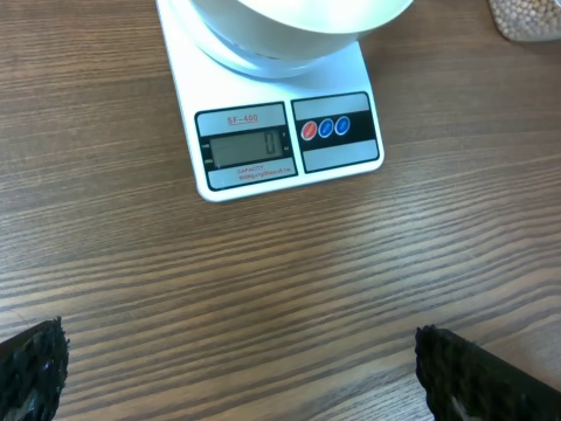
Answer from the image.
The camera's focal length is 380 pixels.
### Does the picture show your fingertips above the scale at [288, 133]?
no

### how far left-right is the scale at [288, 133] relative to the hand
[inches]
1.1 inches to the right

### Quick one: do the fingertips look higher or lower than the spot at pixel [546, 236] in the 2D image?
lower

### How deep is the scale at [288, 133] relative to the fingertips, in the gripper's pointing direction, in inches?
roughly 8.0 inches

